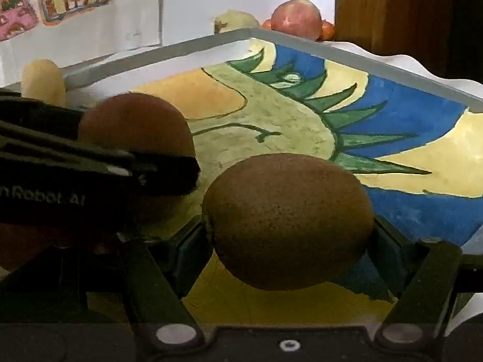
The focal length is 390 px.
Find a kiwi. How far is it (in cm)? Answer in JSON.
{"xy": [290, 222], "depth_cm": 11.3}
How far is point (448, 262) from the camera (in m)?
0.081
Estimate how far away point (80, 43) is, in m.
0.357
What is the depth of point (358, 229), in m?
0.118
